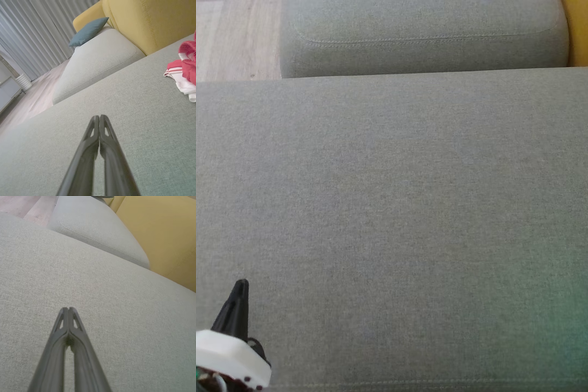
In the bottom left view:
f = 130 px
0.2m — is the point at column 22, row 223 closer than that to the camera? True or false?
false
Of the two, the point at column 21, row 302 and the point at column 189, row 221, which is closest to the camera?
the point at column 21, row 302
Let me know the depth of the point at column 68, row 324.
0.081m
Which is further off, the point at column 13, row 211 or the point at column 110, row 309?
the point at column 13, row 211
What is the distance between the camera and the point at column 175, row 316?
0.370m
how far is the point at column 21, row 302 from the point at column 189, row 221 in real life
0.866m
